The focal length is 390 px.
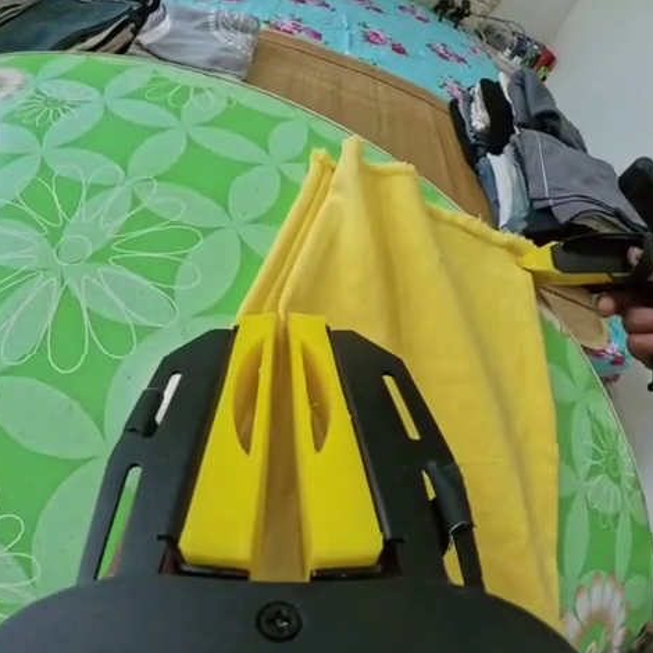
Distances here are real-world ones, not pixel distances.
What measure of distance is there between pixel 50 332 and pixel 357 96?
1025 mm

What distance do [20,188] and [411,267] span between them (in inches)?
9.92

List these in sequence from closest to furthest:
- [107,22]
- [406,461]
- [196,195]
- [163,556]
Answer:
[163,556], [406,461], [196,195], [107,22]

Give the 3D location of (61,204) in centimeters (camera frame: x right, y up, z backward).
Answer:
(-15.4, 7.3, -19.0)

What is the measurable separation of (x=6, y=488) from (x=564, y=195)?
3.202ft

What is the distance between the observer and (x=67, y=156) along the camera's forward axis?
20.6cm

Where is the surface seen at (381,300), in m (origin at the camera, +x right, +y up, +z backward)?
(0.032, 0.015, -0.227)

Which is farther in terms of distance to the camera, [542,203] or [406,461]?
[542,203]

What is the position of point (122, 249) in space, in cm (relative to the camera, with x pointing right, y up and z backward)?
(-11.1, 4.3, -19.4)

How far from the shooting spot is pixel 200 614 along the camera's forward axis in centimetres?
4.5

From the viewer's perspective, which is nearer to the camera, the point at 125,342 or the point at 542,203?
the point at 125,342

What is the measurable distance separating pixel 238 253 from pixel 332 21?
4.842 ft

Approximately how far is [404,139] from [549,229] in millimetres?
409

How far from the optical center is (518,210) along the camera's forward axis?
2.695 feet

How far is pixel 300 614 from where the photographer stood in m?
0.048

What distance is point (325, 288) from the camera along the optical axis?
223 millimetres

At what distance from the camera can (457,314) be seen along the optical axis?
0.238 m

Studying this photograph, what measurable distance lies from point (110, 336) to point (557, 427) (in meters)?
0.297

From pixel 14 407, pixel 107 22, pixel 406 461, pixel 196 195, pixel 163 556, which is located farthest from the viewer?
pixel 107 22

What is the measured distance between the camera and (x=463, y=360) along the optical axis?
238 millimetres

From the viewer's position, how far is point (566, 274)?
0.282 metres

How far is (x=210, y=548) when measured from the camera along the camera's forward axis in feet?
0.198

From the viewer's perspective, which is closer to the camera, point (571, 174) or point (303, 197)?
point (303, 197)
